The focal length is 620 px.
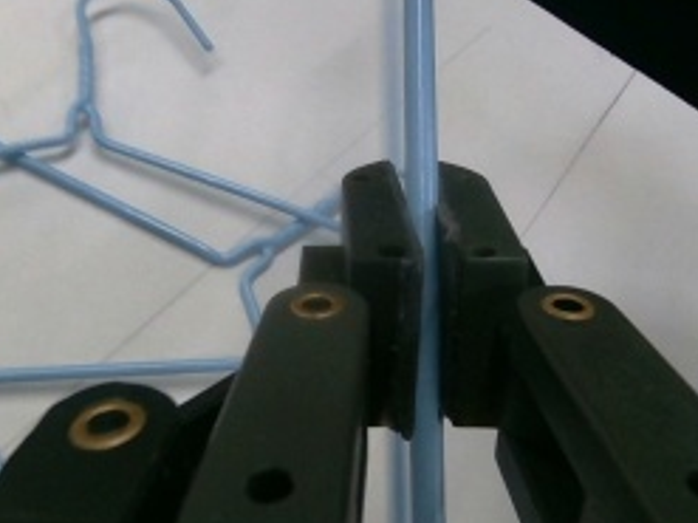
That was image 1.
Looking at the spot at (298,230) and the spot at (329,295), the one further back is the spot at (298,230).
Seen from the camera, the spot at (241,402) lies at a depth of 6.3cm.
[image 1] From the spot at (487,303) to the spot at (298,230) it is 18.1cm.
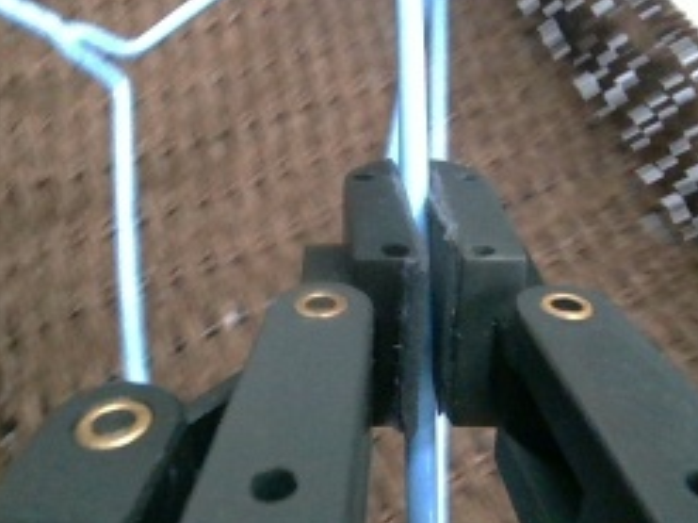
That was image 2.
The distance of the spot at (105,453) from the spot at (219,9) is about 24.3cm.
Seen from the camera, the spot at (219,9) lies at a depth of 26.4cm.
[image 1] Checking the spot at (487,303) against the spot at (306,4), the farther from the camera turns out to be the spot at (306,4).
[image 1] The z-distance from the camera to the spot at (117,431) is 6.3cm.
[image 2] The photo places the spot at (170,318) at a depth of 20.4cm.
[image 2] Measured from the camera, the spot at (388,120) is 24.9cm away.
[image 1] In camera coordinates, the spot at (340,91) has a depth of 31.9cm.
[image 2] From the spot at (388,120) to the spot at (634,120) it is 9.8cm.
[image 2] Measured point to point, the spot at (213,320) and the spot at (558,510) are 15.1cm apart.
